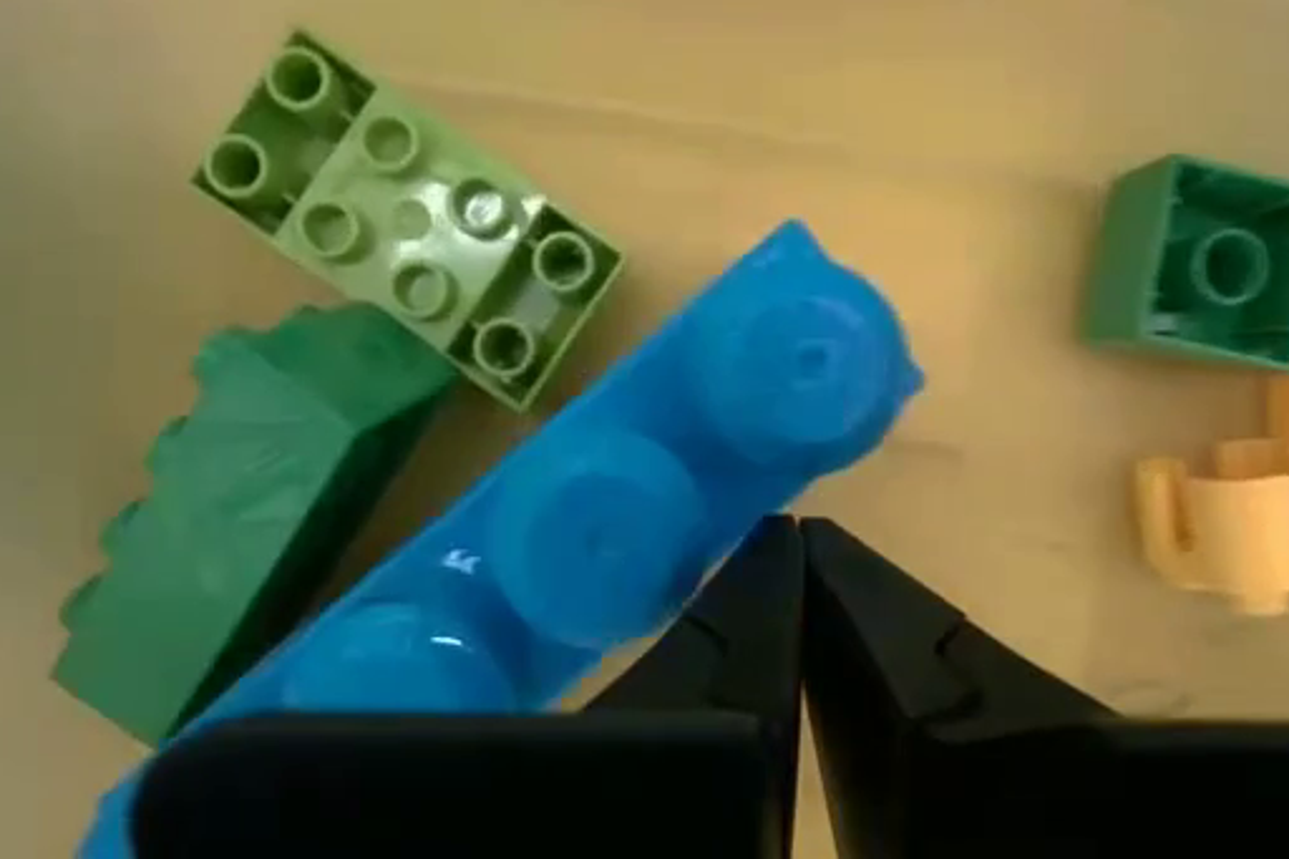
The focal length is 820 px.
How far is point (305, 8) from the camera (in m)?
0.145
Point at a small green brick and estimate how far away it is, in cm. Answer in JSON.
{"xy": [1214, 265], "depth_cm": 14.5}
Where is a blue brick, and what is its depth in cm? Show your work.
Position in the image: (650, 492)
Edges: (495, 467), (637, 637)
Span in pixels = sqrt((637 - 495)**2 + (637 - 467)**2) = 222 px
Real span ~ 2.7 cm
Distance from the camera = focal length * real span / span in pixels = 820 * 2.7 / 222 = 10.0 cm
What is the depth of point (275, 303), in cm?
14.6
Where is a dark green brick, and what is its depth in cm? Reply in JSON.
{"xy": [232, 507], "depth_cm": 11.3}
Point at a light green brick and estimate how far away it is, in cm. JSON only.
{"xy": [409, 215], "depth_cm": 12.5}
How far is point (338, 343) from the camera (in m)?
0.123
